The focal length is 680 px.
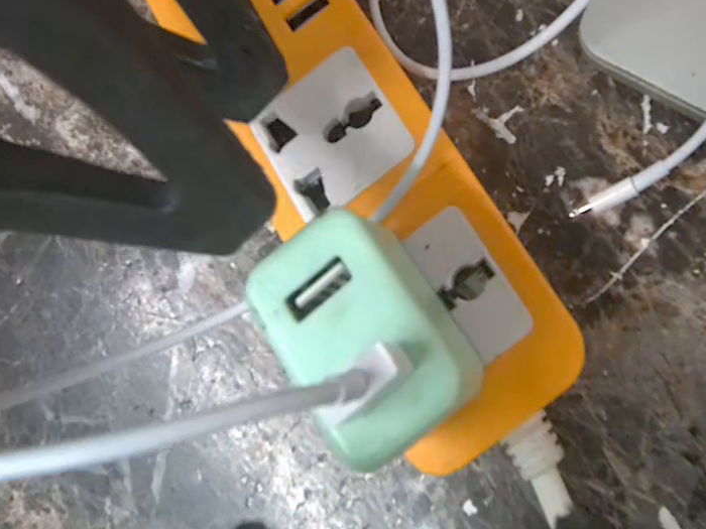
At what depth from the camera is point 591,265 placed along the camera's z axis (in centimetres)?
18.2

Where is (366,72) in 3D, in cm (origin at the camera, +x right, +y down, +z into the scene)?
(0.4, -4.7, 17.2)

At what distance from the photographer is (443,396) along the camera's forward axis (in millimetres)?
116

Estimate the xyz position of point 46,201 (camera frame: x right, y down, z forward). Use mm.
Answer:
(-44, -9, 102)

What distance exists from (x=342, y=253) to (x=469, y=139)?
8.7cm

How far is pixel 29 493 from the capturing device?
22.0 centimetres

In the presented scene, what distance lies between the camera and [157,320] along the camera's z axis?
21.5 cm

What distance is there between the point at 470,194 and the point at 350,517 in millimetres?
89

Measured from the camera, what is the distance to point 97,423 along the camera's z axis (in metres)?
0.22

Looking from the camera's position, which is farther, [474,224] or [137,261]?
[137,261]

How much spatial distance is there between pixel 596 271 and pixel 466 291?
0.05m

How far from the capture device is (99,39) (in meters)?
0.08

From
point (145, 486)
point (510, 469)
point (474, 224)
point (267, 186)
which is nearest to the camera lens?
point (267, 186)

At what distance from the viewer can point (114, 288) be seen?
0.723 feet

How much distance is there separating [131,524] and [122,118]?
0.493ft

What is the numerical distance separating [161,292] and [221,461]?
0.164 feet

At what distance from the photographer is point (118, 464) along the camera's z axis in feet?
0.70

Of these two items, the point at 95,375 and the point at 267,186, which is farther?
the point at 95,375

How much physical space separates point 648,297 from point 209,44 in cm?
12.6

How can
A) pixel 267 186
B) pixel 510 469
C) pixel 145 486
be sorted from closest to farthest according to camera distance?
pixel 267 186
pixel 510 469
pixel 145 486

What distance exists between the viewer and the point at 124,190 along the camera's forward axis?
0.350ft

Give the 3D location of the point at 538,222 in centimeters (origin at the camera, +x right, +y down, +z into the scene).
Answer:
(5.3, -1.2, 18.7)
